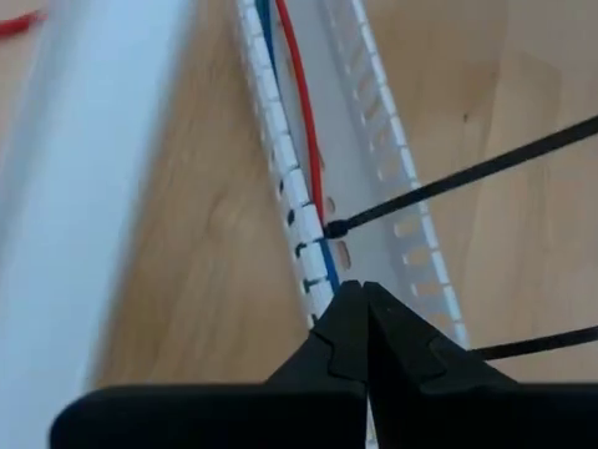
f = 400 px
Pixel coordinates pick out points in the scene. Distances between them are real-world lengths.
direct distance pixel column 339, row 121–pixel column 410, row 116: 1.6 inches
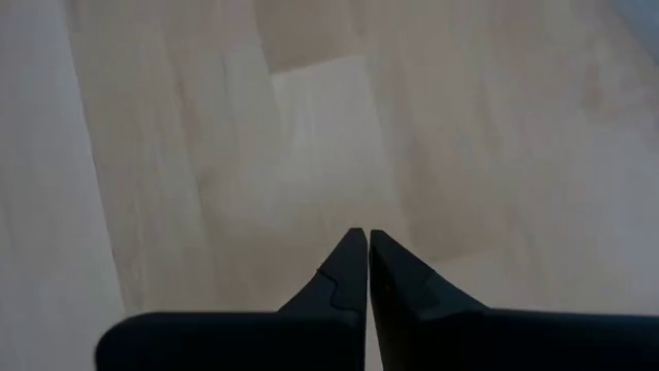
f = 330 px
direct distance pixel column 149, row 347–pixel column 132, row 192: 5.5 inches
